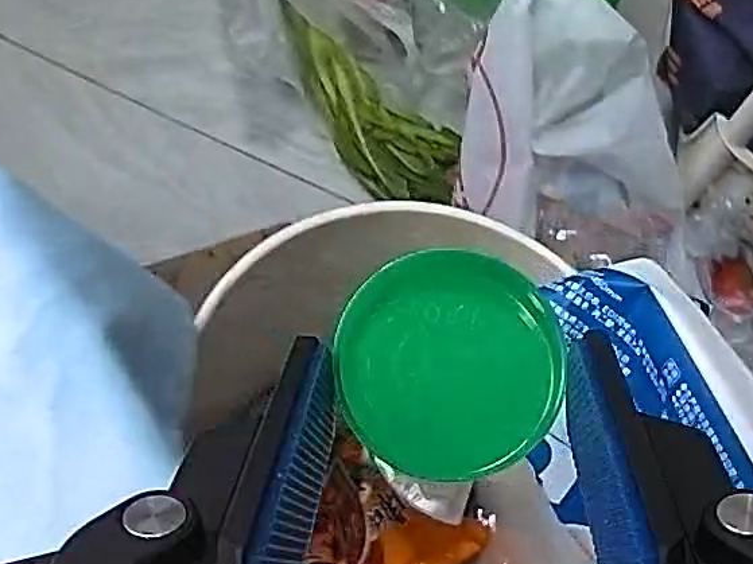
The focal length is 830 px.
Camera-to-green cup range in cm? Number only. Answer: 12.7
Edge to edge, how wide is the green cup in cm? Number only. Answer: 3.7
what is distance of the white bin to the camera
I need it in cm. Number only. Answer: 34.0
